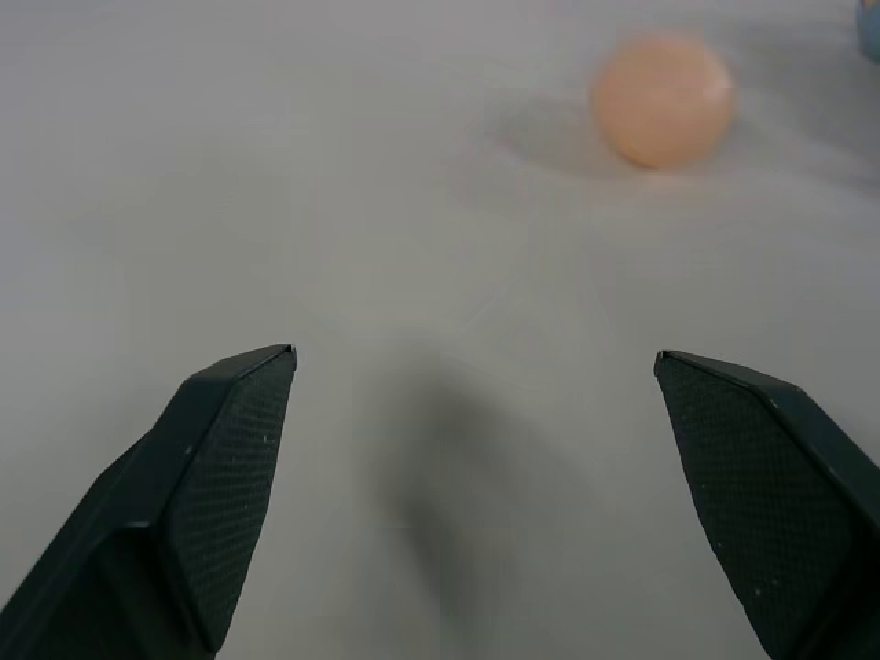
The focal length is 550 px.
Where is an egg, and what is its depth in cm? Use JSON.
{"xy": [660, 98], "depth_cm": 17.2}
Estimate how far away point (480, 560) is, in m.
0.110
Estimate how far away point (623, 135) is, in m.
0.177
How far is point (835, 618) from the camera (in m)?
0.059
